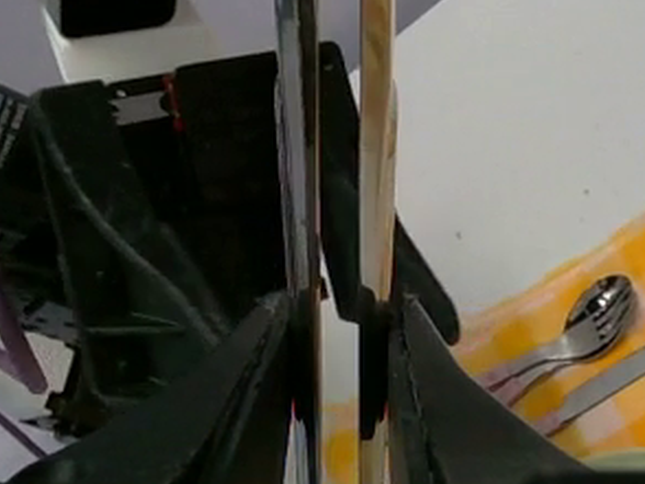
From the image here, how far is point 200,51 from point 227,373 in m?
0.22

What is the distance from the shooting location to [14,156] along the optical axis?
1.112ft

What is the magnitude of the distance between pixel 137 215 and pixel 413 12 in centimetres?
64.9

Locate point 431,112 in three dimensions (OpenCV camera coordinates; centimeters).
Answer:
(9.4, -11.2, 73.6)

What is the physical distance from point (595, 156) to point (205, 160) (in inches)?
15.17

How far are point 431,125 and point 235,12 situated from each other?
0.23 metres

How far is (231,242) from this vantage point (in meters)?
0.30

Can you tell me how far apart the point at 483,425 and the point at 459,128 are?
0.63 meters

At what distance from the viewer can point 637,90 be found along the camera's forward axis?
1.966ft

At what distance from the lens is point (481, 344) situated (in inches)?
23.15

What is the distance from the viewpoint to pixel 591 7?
0.66 meters

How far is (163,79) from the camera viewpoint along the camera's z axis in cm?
30.0

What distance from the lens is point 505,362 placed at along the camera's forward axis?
0.57m

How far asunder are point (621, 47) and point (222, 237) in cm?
44.2

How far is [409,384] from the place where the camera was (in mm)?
102

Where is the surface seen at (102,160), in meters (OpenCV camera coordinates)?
(-0.065, -0.024, 0.259)

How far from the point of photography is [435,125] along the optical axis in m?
0.72

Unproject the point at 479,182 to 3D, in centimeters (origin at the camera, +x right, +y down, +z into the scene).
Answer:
(12.3, -4.6, 66.3)
